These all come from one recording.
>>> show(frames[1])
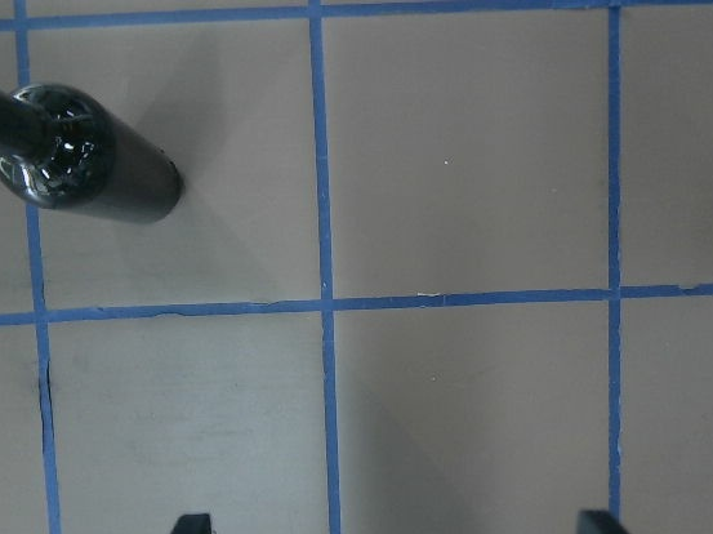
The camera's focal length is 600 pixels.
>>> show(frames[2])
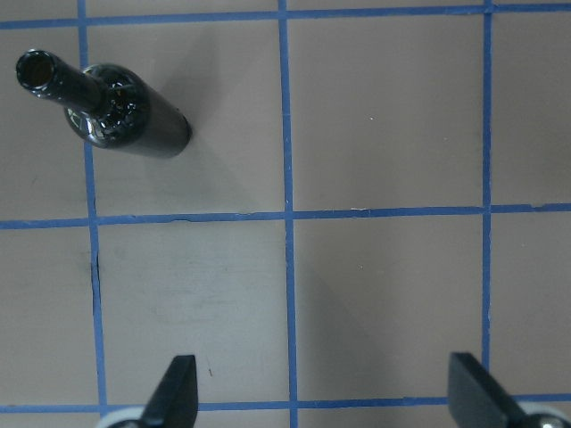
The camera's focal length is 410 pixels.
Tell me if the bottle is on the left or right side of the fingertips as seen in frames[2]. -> Left
